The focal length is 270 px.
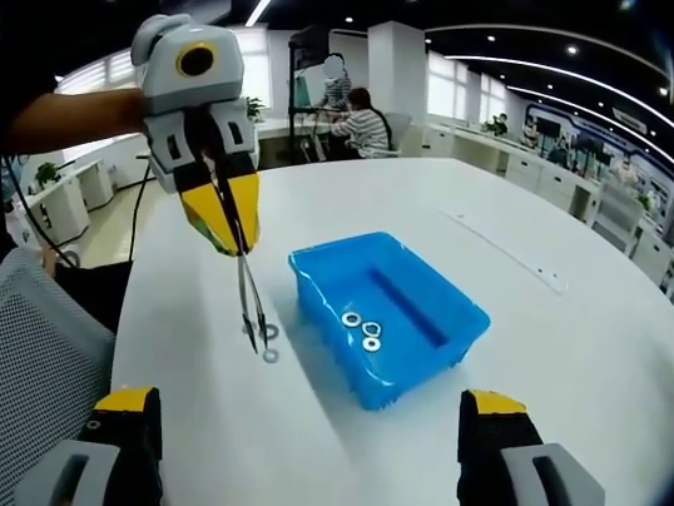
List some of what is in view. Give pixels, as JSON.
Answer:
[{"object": "tweezers", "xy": [243, 276]}]

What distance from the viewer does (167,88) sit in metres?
0.128

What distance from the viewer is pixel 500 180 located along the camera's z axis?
859 millimetres

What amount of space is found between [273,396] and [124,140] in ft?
14.851

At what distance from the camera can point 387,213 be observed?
1.604ft

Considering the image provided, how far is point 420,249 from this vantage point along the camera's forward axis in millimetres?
384

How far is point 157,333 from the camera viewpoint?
0.728 feet

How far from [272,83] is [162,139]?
4406 millimetres

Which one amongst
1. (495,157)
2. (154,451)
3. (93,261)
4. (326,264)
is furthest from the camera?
(495,157)

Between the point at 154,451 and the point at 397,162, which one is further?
the point at 397,162

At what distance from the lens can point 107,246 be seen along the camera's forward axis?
1.751 metres

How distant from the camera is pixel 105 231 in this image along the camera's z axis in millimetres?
2015

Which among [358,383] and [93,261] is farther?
[93,261]

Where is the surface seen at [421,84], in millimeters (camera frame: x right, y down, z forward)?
(1488, -2883, 3690)

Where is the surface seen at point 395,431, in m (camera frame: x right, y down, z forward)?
(0.047, 0.131, 0.161)

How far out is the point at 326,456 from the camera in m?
0.143

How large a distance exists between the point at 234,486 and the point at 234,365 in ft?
0.359

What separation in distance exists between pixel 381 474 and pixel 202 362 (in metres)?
0.178
